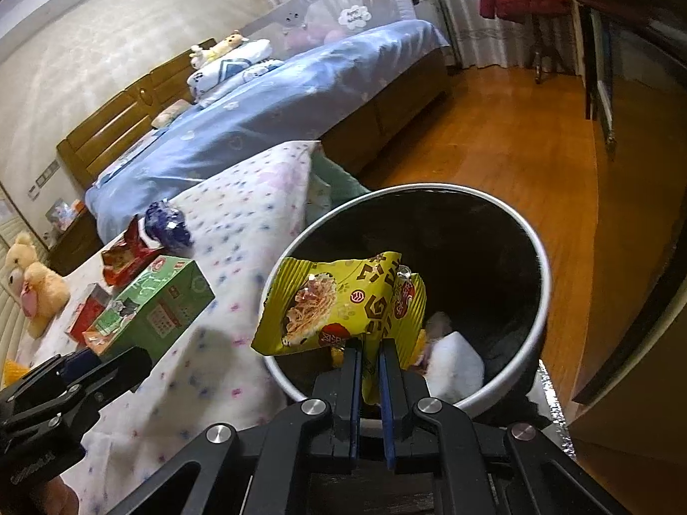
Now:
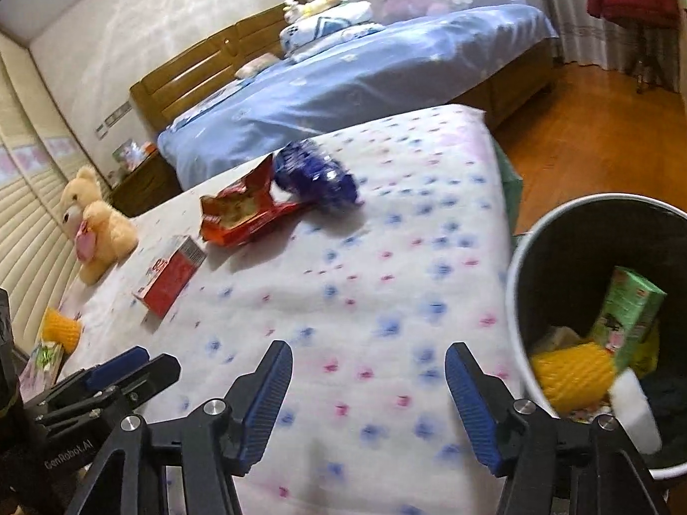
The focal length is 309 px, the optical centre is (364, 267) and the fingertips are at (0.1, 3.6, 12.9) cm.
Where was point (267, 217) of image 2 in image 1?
[138, 261]
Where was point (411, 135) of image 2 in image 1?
[243, 178]
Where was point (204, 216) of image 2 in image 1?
[104, 266]
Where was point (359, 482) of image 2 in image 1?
[166, 417]
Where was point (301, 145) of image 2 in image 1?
[158, 204]
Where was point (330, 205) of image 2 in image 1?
[172, 247]
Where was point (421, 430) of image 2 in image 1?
[192, 380]
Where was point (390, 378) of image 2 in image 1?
[184, 352]
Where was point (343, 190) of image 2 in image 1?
[176, 235]
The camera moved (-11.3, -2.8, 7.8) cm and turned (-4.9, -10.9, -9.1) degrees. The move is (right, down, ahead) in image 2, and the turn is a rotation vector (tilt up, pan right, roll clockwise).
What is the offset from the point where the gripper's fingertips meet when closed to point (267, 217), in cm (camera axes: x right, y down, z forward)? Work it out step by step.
Match in image 1: (138, 261)
Lens distortion: too large to triangulate
Depth by eye ≈ 24.1 cm
Right of the camera ≈ -7.9 cm
Down from the camera ≈ -4.1 cm
From the fingertips = (right, down, depth) − fingertips = (-7.9, -4.1, 24.1) − (0.1, 3.6, 12.9) = (-8.0, -7.7, 11.2) cm
Would the fingertips close on that exact spot? no
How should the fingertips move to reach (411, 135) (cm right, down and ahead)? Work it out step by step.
Match in image 1: (243, 178)
Lens distortion: too large to triangulate
Depth by eye ≈ 29.8 cm
Right of the camera ≈ 4.9 cm
Down from the camera ≈ -13.8 cm
From the fingertips = (right, down, depth) − fingertips = (4.9, -13.8, 29.8) − (0.1, 3.6, 12.9) = (4.8, -17.4, 16.9) cm
Would the fingertips close on that exact spot? no
